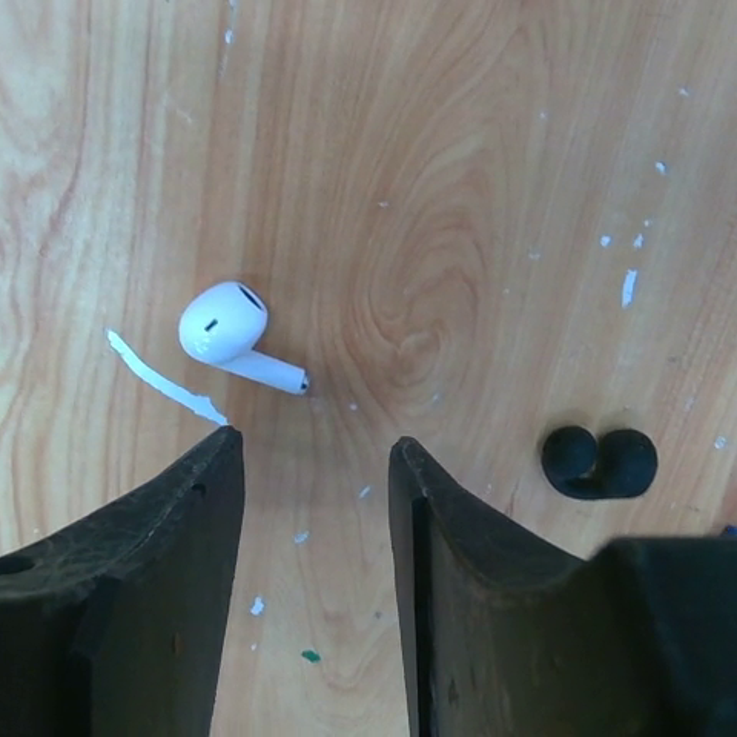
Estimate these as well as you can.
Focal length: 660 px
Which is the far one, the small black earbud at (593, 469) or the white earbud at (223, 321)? the small black earbud
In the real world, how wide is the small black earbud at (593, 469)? 0.6 in
